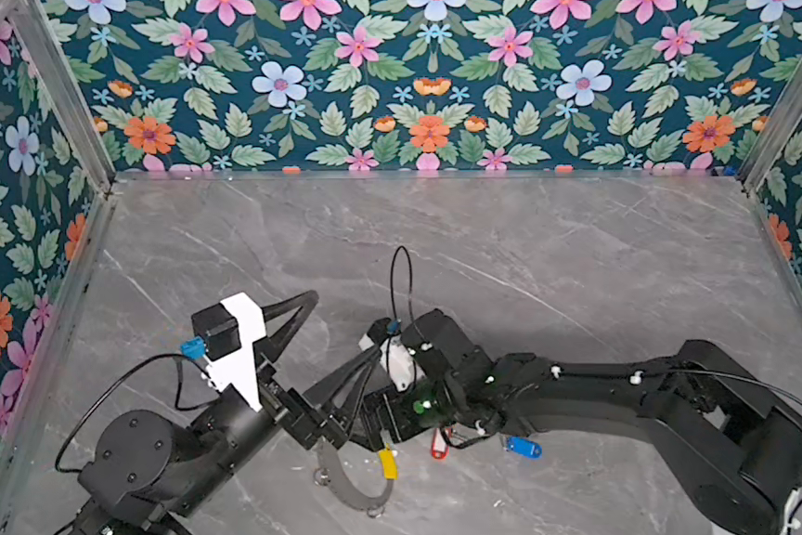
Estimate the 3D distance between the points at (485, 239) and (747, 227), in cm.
44.4
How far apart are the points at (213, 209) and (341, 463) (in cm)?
51.4
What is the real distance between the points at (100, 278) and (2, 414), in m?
0.245
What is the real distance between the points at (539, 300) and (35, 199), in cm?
81.0
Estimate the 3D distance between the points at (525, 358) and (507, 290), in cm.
36.6
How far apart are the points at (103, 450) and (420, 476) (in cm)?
49.9
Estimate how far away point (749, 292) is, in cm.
107.9
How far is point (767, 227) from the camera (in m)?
1.224
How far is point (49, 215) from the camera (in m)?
1.112
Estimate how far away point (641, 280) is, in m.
1.096
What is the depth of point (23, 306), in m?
1.029
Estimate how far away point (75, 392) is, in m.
0.971
